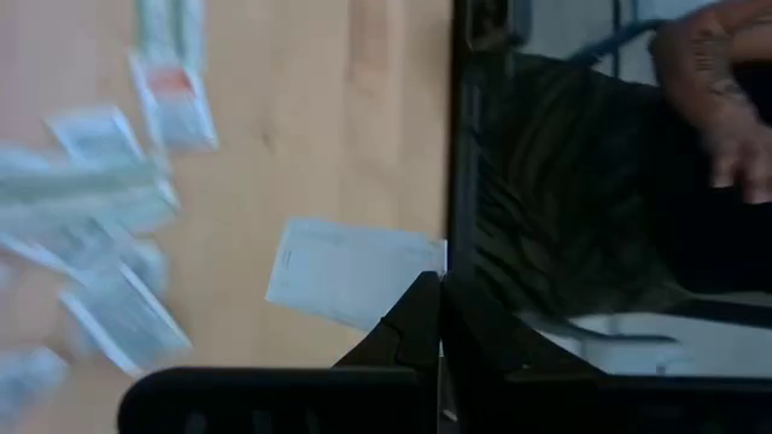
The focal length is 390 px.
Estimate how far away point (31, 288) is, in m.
0.19
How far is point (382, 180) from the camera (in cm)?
29.5
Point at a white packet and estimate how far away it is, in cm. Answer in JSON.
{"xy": [170, 86], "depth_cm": 22.0}
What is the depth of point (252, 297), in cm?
24.3
